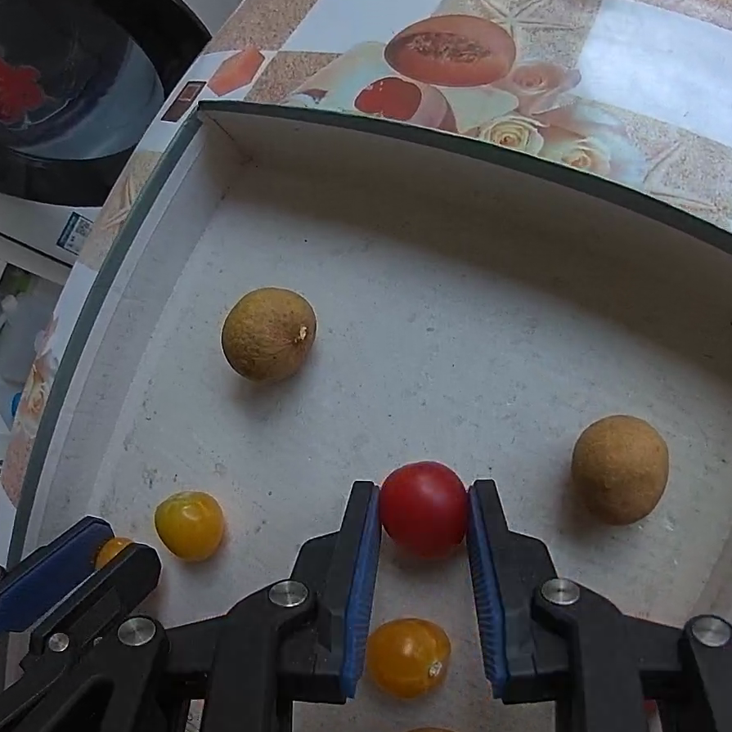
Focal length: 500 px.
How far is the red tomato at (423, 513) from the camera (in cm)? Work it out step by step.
Real span ≈ 2.3 cm
Edge pixels: (423, 461), (423, 556)
Span in pixels = 556 − 461 = 95 px
Depth = focal length × real span ÷ span in pixels = 500 × 2.3 ÷ 95 = 12.1 cm
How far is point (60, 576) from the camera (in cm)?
12.6
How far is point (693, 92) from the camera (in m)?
0.138
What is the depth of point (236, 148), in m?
0.165
